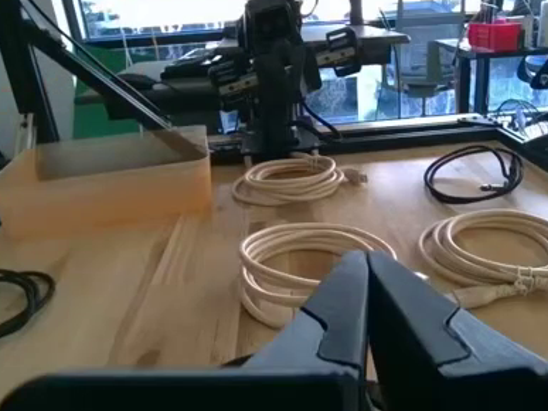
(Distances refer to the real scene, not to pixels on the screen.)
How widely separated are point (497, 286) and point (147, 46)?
333.2 centimetres

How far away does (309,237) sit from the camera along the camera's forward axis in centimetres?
47.9

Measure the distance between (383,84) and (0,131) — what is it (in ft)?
8.146

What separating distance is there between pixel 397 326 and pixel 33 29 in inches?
29.74

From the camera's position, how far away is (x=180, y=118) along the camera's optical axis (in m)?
1.142

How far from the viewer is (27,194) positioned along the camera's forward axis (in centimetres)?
55.5

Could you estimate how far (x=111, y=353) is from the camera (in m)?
0.370

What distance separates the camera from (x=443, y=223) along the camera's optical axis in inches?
18.25

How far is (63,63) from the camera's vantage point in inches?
27.60

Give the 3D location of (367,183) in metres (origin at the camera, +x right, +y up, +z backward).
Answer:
(0.131, 0.031, -0.624)

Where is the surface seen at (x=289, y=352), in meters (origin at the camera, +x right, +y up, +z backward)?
(0.002, -0.020, -0.062)

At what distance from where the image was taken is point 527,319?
0.339m

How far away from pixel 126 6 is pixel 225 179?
9.802 ft

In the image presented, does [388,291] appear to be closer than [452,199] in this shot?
Yes

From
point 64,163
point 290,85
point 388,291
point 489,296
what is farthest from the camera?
point 64,163

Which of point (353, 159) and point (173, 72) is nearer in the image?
point (353, 159)

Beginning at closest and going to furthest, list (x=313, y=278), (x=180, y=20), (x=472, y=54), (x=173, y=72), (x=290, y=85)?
(x=313, y=278) → (x=290, y=85) → (x=173, y=72) → (x=472, y=54) → (x=180, y=20)

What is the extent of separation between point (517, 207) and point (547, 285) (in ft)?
0.591

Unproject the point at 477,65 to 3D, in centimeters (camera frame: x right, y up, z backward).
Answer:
(131.2, 89.8, -277.6)

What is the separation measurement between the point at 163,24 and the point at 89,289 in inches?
123.97

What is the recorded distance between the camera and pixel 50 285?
1.535ft

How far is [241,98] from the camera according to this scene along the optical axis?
592mm

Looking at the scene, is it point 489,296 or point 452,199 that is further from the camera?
point 452,199
